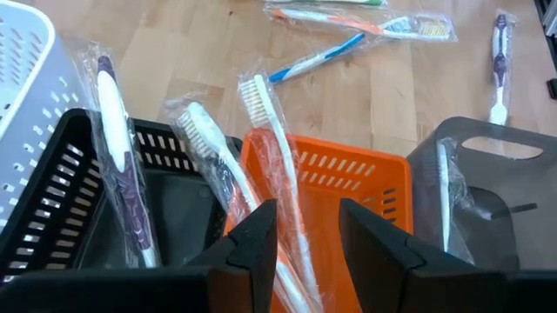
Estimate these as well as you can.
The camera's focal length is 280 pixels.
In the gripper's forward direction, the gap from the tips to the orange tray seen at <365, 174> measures 9.3 centimeters.
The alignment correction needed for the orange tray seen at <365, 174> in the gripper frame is 5.2 centimeters right and 2.5 centimeters down.
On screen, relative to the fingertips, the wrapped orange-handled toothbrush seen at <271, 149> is higher.
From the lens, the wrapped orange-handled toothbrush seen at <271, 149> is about 17.3 centimeters away.
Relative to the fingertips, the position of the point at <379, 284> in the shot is lower.
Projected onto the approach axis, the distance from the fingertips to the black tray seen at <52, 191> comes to 5.1 centimeters.
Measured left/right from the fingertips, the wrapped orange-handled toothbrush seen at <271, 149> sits 1.6 centimeters left.
